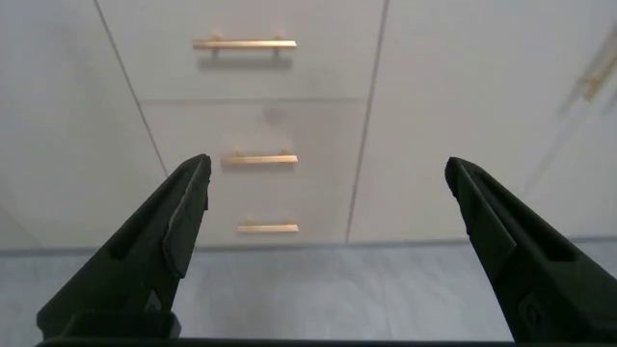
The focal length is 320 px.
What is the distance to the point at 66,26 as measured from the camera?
0.45 metres

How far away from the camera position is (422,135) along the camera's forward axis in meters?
0.65

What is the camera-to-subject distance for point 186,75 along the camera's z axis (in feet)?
1.69

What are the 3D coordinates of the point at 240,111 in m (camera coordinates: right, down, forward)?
(-0.121, -0.112, 0.572)

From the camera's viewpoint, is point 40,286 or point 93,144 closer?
point 93,144

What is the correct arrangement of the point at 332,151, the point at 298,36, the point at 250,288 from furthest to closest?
the point at 250,288 → the point at 332,151 → the point at 298,36

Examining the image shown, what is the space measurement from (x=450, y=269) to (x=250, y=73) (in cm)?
80.8

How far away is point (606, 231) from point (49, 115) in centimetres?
147.0

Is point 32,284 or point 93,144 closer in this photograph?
point 93,144

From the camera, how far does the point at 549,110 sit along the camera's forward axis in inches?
24.44

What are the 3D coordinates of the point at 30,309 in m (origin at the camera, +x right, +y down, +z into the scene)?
(-0.749, 0.371, 0.845)

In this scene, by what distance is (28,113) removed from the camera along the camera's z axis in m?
0.55

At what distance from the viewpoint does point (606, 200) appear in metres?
0.84

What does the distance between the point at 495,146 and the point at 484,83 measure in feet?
0.59

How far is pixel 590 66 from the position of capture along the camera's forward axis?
0.55m

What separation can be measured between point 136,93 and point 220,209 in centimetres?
34.0

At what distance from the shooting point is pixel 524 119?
0.63m

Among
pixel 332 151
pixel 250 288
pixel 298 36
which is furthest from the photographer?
pixel 250 288

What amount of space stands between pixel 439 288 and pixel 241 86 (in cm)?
78.7

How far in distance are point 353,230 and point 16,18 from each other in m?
0.79

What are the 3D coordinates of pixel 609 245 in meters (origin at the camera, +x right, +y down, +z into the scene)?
(0.950, 0.227, 0.982)

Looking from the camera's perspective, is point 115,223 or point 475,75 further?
point 115,223

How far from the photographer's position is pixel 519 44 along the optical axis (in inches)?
20.39
